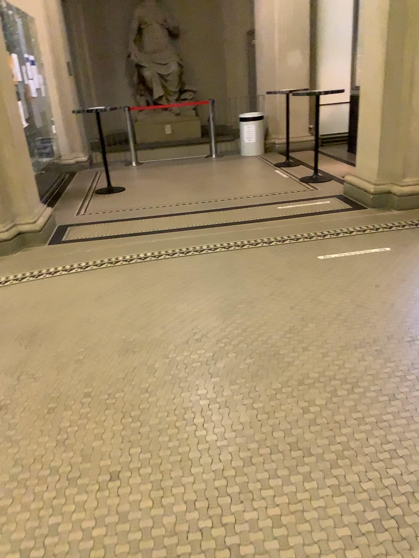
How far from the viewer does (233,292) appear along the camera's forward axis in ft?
10.6

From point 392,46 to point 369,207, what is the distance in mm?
1523

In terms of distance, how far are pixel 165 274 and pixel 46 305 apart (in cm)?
91

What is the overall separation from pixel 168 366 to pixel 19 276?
6.29 ft

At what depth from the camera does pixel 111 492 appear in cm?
168

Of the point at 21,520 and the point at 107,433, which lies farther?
the point at 107,433

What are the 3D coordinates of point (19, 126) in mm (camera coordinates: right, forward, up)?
(-1782, 4363, 1383)

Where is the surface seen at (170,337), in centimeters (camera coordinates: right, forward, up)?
(-22, 270, -38)

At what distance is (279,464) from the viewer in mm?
1753

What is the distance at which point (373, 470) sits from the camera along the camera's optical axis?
170cm

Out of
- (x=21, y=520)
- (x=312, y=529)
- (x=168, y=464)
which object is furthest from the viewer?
(x=168, y=464)

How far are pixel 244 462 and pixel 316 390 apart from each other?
0.56m

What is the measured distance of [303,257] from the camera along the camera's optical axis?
3.74 metres

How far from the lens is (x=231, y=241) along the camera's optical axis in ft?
13.7

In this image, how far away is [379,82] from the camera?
4.48 meters

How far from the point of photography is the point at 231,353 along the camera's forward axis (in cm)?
250

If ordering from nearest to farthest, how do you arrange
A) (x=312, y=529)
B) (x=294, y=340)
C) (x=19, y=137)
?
(x=312, y=529), (x=294, y=340), (x=19, y=137)

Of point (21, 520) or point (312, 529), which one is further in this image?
point (21, 520)

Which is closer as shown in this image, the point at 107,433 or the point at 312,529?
the point at 312,529

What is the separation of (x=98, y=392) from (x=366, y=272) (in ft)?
6.84

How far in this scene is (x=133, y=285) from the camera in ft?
11.3

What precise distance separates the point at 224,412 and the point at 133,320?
3.57ft

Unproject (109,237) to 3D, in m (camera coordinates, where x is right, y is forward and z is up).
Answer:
(-0.98, 4.55, 0.35)
